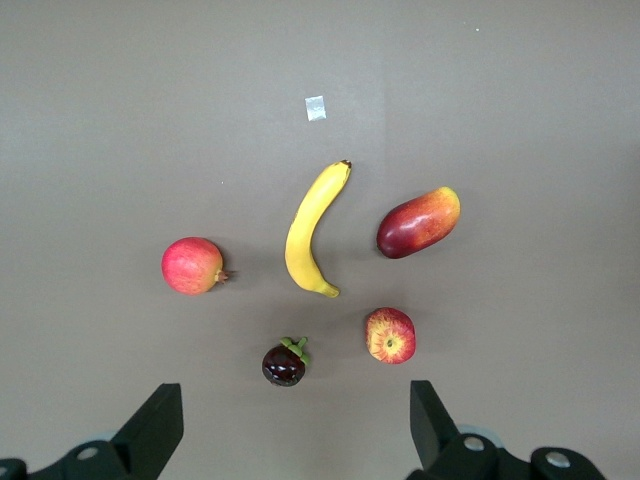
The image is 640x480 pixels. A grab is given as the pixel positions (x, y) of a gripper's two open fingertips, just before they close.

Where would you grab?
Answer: [[282, 226], [323, 230]]

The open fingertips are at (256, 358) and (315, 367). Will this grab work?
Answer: Yes

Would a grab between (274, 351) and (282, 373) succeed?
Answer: No

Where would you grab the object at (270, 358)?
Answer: [[262, 347], [307, 374]]

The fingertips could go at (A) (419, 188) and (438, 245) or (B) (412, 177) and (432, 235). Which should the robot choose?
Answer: A

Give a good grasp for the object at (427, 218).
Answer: [[402, 195], [429, 250]]

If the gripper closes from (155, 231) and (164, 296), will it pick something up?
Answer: No

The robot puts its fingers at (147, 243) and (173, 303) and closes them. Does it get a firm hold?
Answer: No

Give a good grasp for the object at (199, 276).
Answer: [[173, 237], [214, 291]]

